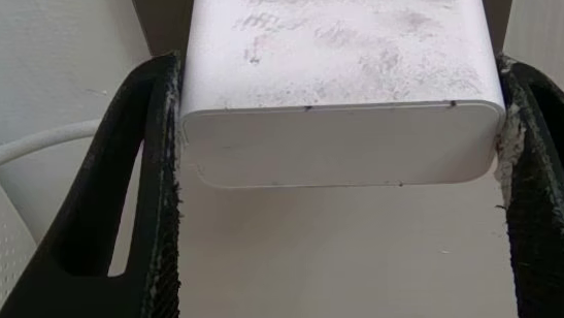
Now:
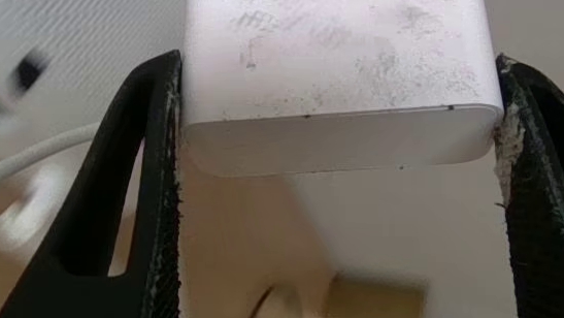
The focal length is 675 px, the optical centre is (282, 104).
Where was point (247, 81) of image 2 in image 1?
moved
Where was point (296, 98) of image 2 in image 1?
moved
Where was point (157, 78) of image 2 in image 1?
on the gripper
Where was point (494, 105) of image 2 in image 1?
on the gripper
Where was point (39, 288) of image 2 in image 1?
on the gripper
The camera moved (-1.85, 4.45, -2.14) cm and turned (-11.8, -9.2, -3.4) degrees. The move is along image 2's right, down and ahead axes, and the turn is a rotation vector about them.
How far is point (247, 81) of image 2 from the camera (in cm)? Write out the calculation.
In image 1: it moved, so can't triangulate
Estimated depth ≈ 12.1 cm
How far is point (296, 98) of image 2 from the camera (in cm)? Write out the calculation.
In image 1: it moved, so can't triangulate
Estimated depth ≈ 11.9 cm
